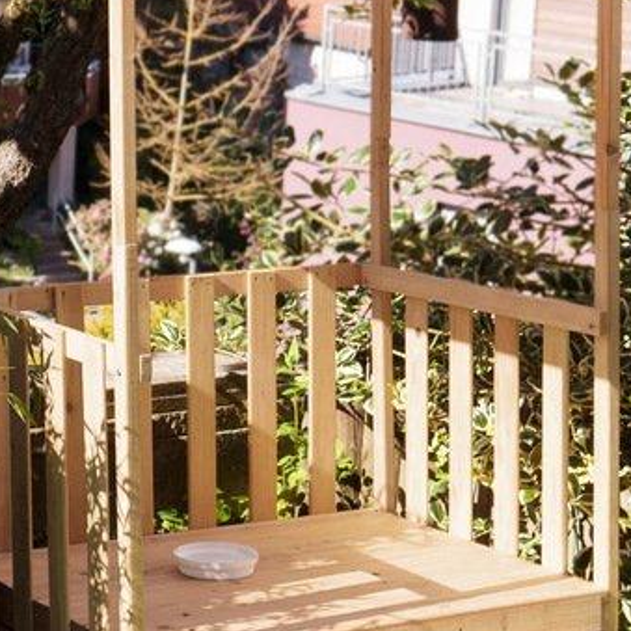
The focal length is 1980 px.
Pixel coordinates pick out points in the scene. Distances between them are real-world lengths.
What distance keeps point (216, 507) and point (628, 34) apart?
59.2 feet

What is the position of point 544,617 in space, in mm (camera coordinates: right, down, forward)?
(619, 816, 5368)

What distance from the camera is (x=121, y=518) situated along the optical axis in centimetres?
478

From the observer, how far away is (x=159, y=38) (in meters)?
25.3

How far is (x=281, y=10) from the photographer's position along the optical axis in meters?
29.8

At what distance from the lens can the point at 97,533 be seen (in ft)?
16.2

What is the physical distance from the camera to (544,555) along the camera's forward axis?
5.73 m

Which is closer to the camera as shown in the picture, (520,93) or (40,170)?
(40,170)

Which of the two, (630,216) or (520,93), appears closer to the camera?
(630,216)

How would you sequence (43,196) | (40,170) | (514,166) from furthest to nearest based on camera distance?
(43,196)
(514,166)
(40,170)

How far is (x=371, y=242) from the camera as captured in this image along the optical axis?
641cm

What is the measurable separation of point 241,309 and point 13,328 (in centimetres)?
222

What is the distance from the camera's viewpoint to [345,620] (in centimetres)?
512

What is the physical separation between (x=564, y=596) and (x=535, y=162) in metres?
2.17

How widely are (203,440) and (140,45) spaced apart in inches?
665

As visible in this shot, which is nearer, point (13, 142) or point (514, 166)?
point (13, 142)

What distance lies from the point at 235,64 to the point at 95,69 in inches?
83.8

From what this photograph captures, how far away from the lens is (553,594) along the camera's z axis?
5.42 m

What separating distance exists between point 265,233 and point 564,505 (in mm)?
2629

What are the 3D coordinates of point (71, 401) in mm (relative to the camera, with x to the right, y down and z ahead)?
(-700, 246, 5684)

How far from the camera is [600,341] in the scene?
17.7ft

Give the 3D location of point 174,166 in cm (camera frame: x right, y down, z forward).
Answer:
(-156, -165, 2189)

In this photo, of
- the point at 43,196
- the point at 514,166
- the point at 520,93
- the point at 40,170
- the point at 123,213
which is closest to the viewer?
the point at 123,213
